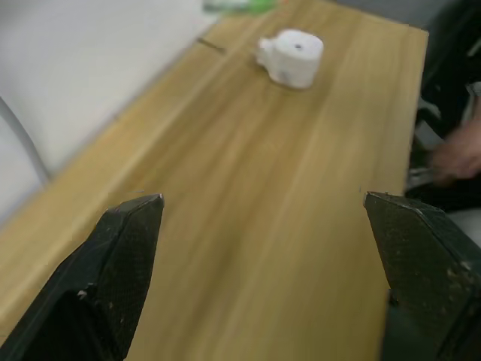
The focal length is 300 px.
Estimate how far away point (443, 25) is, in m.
0.783
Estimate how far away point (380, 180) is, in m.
0.297
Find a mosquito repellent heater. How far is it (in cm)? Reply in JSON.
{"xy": [291, 56], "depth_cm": 32.7}
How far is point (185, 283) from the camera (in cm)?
22.9
